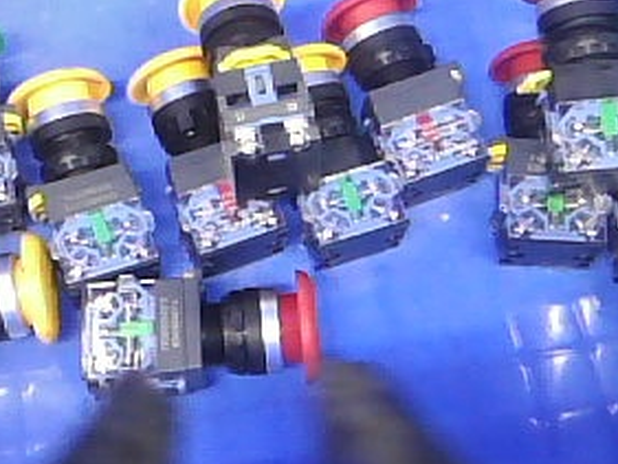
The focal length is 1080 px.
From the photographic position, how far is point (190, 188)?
0.37 metres

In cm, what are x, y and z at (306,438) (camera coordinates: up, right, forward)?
(-7.0, -0.1, 37.0)

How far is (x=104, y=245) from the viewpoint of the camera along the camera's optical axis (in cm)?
36.1

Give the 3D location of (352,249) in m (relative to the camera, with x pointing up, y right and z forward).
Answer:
(-0.006, 0.015, 0.381)

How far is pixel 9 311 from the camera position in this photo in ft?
1.15

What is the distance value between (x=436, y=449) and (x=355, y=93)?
0.31 meters

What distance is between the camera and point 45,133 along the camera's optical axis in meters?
0.38

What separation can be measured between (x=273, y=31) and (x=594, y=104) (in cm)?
10.8

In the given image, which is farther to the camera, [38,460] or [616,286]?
[616,286]

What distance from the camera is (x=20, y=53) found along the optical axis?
0.42m

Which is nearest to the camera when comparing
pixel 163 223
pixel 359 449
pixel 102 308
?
pixel 359 449

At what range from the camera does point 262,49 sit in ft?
1.16

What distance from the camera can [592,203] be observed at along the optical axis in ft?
1.23

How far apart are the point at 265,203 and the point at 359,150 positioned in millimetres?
40

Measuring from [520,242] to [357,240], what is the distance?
0.181 ft

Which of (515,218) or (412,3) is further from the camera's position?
(412,3)

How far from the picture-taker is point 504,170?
1.252 ft

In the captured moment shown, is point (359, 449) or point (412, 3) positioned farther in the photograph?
point (412, 3)

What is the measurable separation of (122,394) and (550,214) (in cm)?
27.4

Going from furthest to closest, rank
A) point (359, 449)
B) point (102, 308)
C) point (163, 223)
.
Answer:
point (163, 223)
point (102, 308)
point (359, 449)

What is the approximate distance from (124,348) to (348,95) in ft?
0.41

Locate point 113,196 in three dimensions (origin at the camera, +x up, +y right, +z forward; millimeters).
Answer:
(12, -67, 367)

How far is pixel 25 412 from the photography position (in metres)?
0.36
